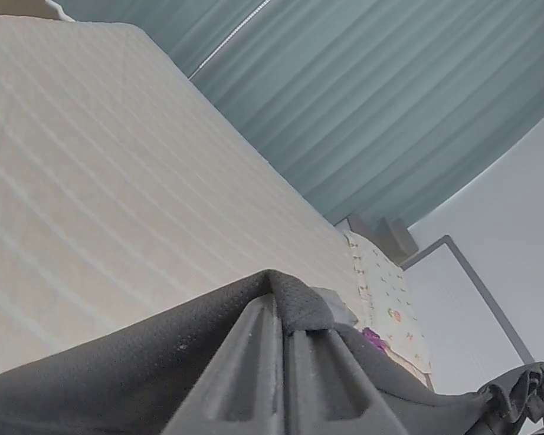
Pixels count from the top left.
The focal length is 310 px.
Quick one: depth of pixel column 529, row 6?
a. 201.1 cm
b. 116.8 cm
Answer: b
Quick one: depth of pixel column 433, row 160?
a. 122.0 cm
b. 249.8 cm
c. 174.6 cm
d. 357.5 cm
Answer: c
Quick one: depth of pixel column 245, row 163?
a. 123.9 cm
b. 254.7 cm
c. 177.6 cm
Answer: a
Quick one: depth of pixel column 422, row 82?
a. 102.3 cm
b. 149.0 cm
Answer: b
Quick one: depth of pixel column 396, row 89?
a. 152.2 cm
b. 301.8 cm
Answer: a
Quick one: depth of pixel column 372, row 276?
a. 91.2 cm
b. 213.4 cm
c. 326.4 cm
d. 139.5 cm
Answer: d
